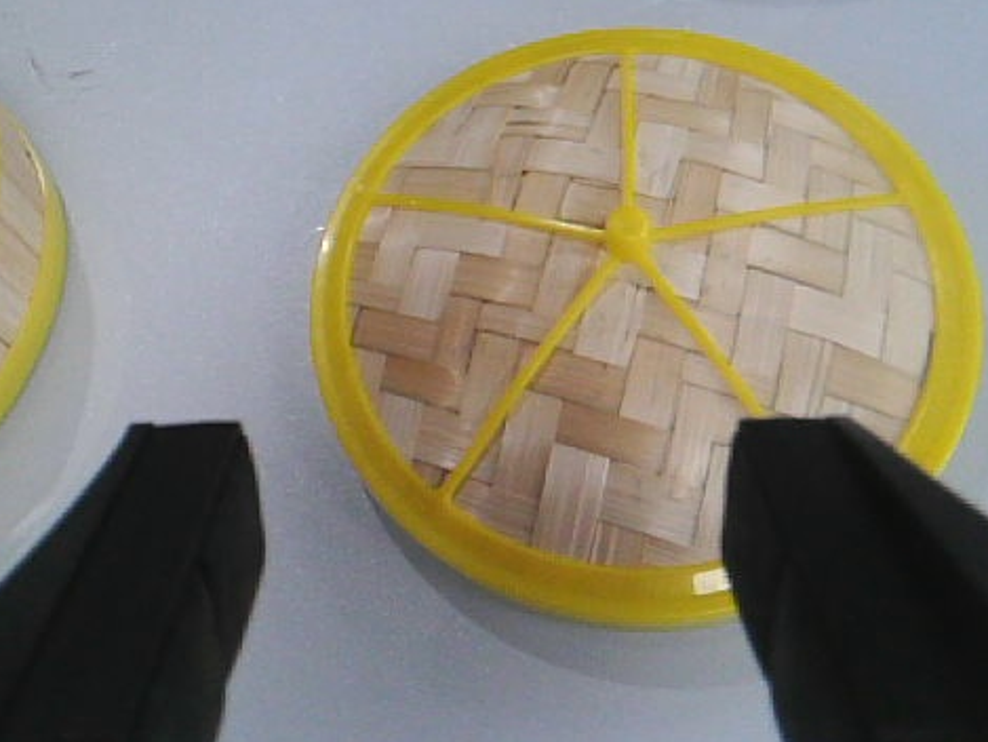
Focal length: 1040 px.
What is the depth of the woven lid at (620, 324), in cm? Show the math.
Actual span ≈ 21.8 cm
Endpoints: (378, 495), (894, 133)
Span in pixels = √((894 − 378)² + (495 − 133)²) = 630 px
Depth = focal length × actual span / span in pixels = 1040 × 21.8 / 630 = 36.0 cm
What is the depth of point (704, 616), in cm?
29.8
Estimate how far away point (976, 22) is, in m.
0.416
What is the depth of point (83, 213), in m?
0.418
